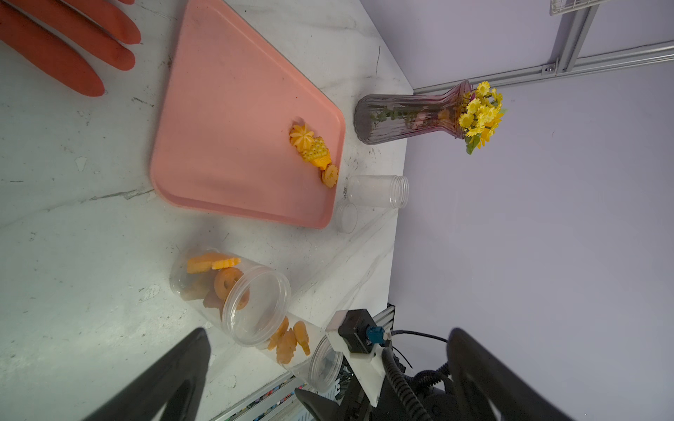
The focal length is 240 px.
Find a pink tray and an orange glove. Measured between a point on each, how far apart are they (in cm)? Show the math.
Pink tray: at (228, 165), depth ≈ 29.9 cm
Orange glove: at (66, 15), depth ≈ 17.3 cm
Offset across the image ≈ 10.4 cm
Depth offset = 29.9 - 17.3 = 12.6 cm
Straight-line distance = √(offset across the image² + depth offset²) = √(10.4² + 12.6²) = 16.3 cm
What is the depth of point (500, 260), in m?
0.689
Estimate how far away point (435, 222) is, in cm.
80.2
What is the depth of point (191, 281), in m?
0.249
